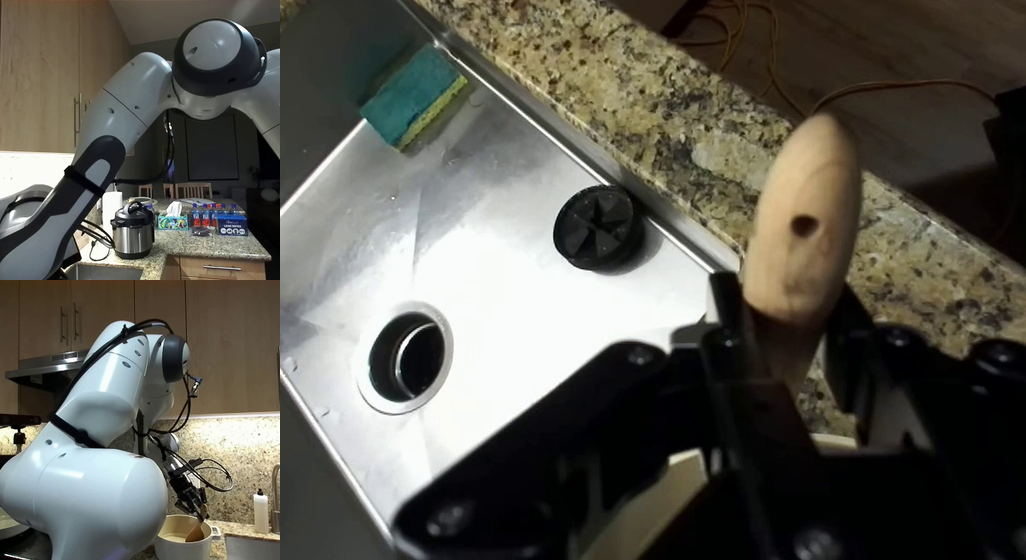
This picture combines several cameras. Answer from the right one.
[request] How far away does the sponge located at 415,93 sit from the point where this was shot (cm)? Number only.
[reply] 68.4
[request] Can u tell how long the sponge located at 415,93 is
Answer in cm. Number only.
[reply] 11.0
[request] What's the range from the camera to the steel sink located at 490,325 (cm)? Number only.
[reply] 60.7
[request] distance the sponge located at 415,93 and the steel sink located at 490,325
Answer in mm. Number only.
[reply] 281
